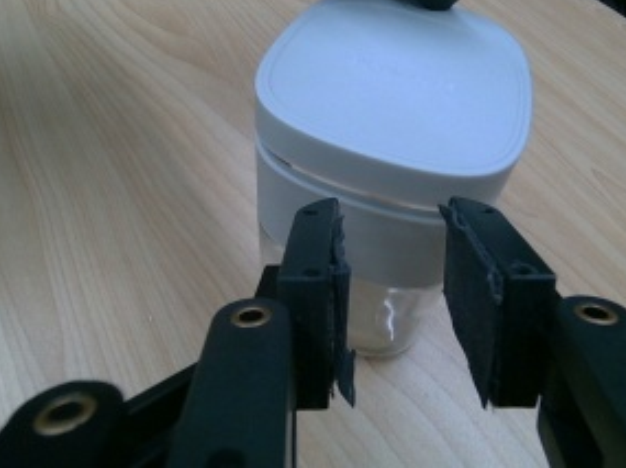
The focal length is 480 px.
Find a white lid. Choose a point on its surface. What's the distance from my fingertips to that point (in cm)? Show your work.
Where the fingertips would meet: at (390, 231), depth ~ 11.2 cm
White lid: at (394, 80), depth ~ 14.1 cm
Forward = object depth - fingertip depth = 14.1 - 11.2 = 2.9 cm
Right of the fingertips ~ 0.3 cm
Down from the fingertips ~ -4.3 cm
Distance = sqrt(forward**2 + right**2 + down**2) = sqrt(2.9**2 + 0.3**2 + (-4.3)**2) = 5.2 cm
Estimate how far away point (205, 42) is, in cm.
31.8
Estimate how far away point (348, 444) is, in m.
0.184
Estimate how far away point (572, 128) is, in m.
0.316
